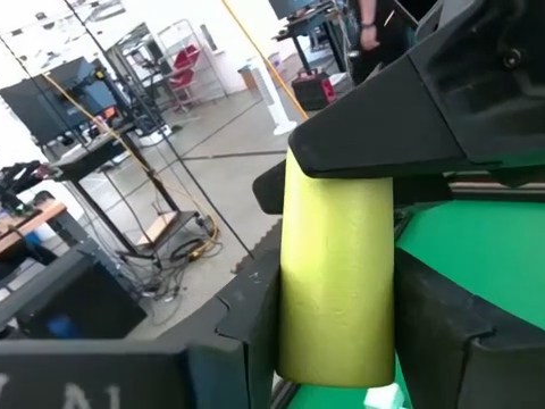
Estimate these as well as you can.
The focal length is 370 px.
Quick one: depth of the surface at x=133, y=282 (m)? No need to be exact. Just the number. -> 2.7
The surface at x=18, y=172 from the surface at x=208, y=228, distance (m)? No need to be exact. Just the number. -> 1.4
depth from camera for the surface at x=208, y=228
Report lengths in m. No need to be exact. Just the number. -> 3.1
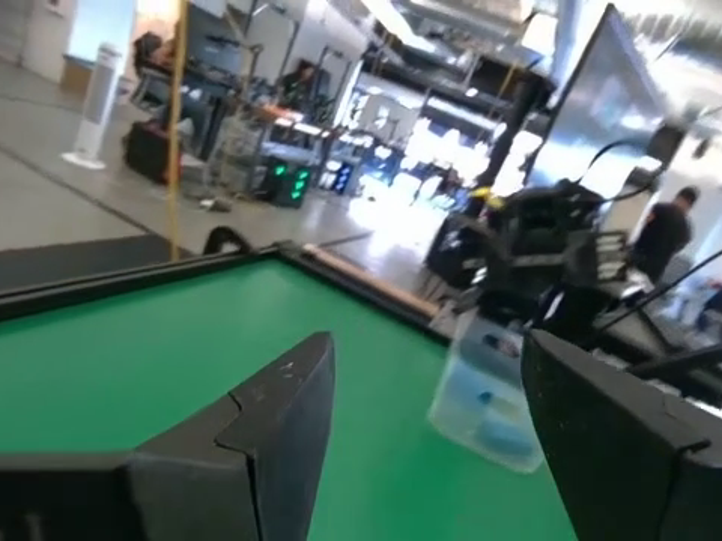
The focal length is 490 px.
Quick one: depth of the surface at x=288, y=54 (m)? No need to be exact. Just the number. -> 4.9
The surface at x=97, y=209 from the surface at x=142, y=137, distance (m)? No need to be exact. Just the number. -> 1.3
depth from camera for the surface at x=69, y=257
Report lengths in m. No need to be exact. Just the number. -> 2.5
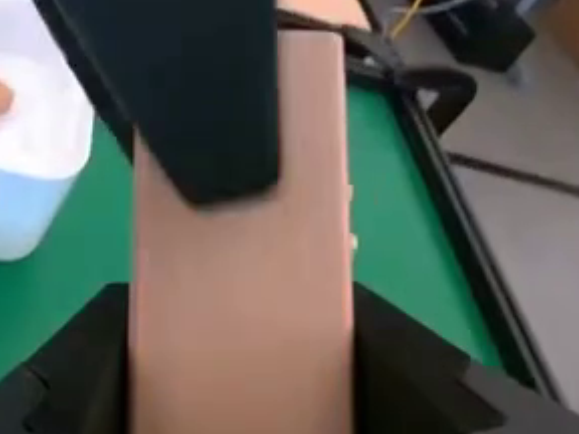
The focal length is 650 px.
Quick one: depth of the surface at x=511, y=294 (m)? No need to be exact. Just the number. -> 0.5
The surface at x=403, y=406 from the surface at x=511, y=294, distance (m)? No need to be exact. Just the number. -> 0.5
depth from camera for the surface at x=473, y=105
Report lengths in m. No need to be exact. Just the number. -> 2.7
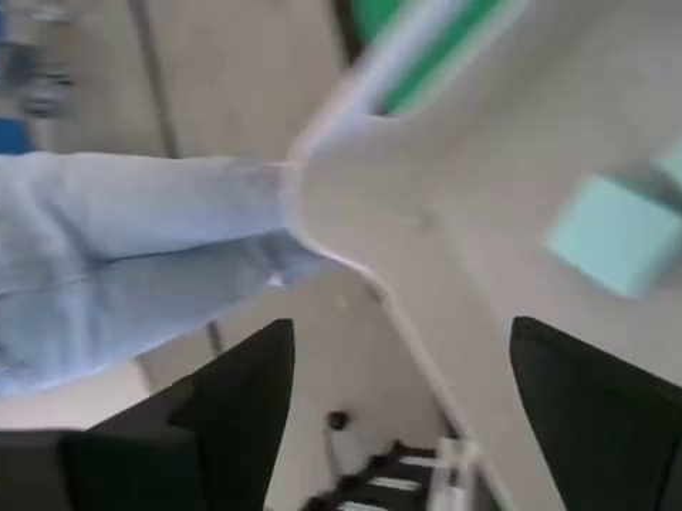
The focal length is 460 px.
Quick one: depth of the surface at x=225, y=43 (m)? No need to be exact. Just the number. -> 1.6
The surface at x=186, y=403 from the surface at x=171, y=58, distance (m)? No need to be exact. Just the number. -> 2.0
depth from camera for the surface at x=171, y=58
Report lengths in m. No need to be exact. Just the number. -> 1.8
